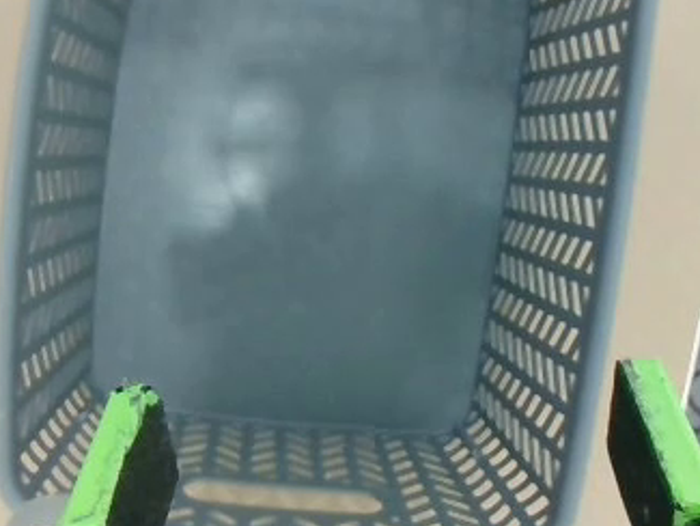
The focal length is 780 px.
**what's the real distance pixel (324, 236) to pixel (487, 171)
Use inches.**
3.8 in

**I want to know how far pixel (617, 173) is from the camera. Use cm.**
30.0 cm

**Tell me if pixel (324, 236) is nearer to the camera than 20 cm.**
no

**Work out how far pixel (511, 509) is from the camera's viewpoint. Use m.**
0.338 m

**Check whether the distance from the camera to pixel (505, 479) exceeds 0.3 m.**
yes

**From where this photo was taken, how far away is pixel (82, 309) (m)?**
0.378 m

